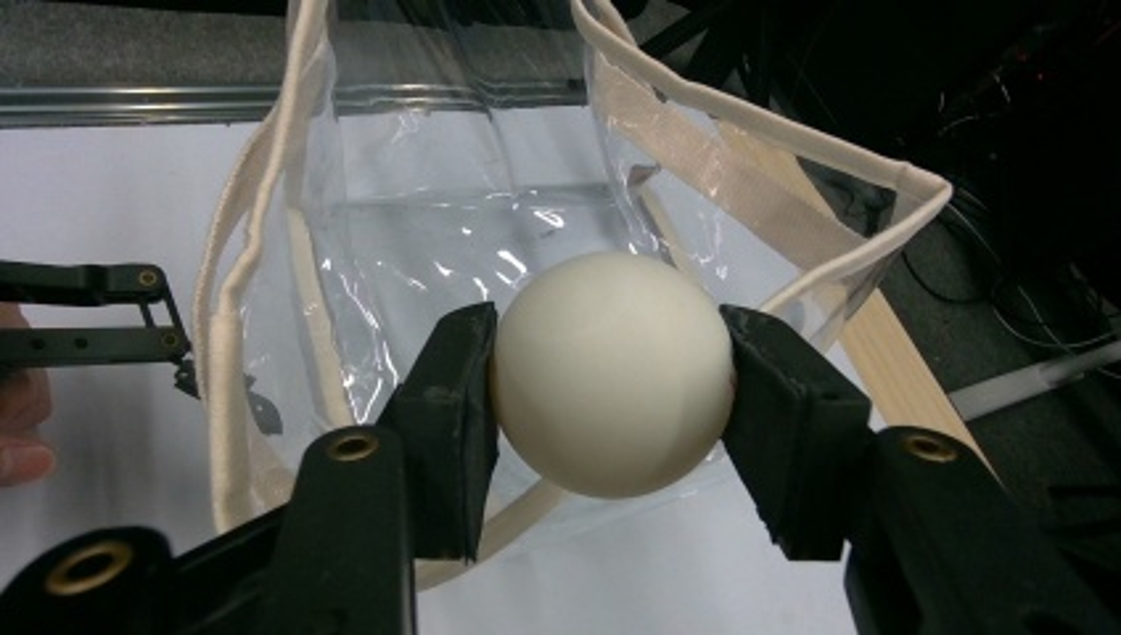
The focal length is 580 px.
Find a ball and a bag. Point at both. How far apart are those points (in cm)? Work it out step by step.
Ball: pixel (612, 374), depth ≈ 8.1 cm
Bag: pixel (434, 175), depth ≈ 37.7 cm
Difference across the image ≈ 13.4 cm
Depth difference = 37.7 - 8.1 = 29.6 cm
Distance = √(difference across the image² + depth difference²) = √(13.4² + 29.6²) = 32.5 cm
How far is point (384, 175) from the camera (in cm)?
36.7
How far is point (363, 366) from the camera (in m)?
0.309
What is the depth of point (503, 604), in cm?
27.7
